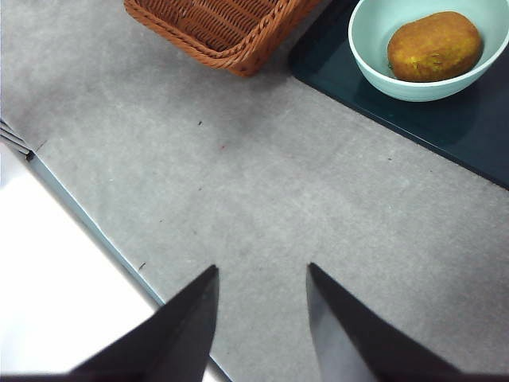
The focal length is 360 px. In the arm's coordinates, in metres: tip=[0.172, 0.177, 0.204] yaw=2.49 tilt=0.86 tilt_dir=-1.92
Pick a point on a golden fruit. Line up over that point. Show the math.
Golden fruit: pixel (433, 45)
Going straight down, the gripper lands at: (335, 322)
Offset right in the picture ~ 0.100 m
Offset up in the picture ~ 0.200 m
Picture right, in the arm's axes = (cos(yaw), sin(yaw)) = (cos(2.49), sin(2.49)) = (-0.795, 0.606)
Picture up, in the arm's axes = (-sin(yaw), cos(yaw)) = (-0.606, -0.795)
Move = offset right * picture right + offset up * picture up = 0.100 * (-0.795, 0.606) + 0.200 * (-0.606, -0.795) = (-0.201, -0.098) m
Goal = tip + move = (0.172, 0.177) + (-0.201, -0.098) = (-0.029, 0.079) m
Distance to move = sqrt((-0.201)**2 + (-0.098)**2) = 0.224 m
Lined up before the move (within 0.02 m)? 0.224 >= 0.02, so no
